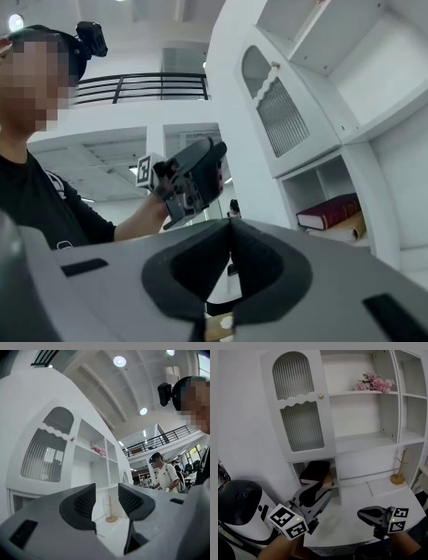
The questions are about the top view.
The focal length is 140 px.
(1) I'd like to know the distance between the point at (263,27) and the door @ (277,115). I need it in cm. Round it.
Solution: 44
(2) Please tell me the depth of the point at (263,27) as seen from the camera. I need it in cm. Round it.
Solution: 40
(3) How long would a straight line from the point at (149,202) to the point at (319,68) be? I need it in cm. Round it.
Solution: 68
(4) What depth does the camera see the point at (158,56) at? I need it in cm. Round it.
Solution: 257
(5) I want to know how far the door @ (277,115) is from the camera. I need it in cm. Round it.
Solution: 43
